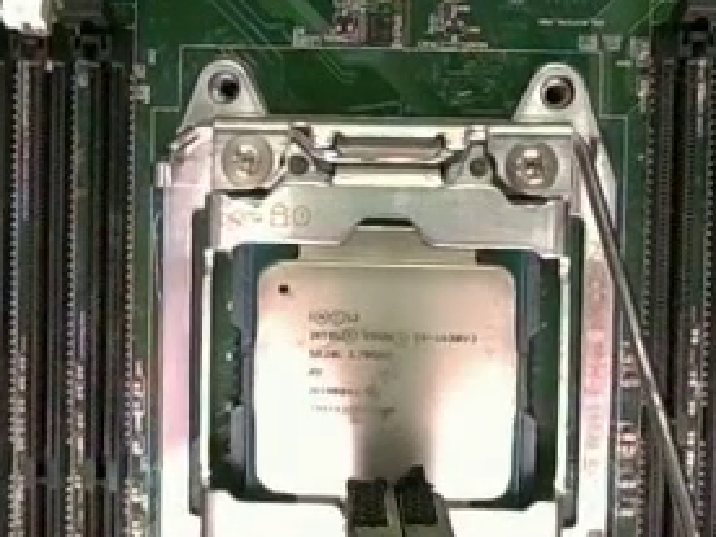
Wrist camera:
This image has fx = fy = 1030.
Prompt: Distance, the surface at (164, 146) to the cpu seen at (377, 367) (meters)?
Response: roughly 0.051 meters

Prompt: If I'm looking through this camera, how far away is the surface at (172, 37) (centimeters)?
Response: 17.1 centimeters, roughly.

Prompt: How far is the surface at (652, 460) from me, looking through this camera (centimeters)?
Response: Its depth is about 17.7 centimeters.

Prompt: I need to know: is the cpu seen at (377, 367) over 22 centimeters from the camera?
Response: Nope.

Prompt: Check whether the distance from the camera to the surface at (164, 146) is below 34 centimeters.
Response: Yep.

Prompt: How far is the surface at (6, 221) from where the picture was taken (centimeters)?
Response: Roughly 17.3 centimeters.

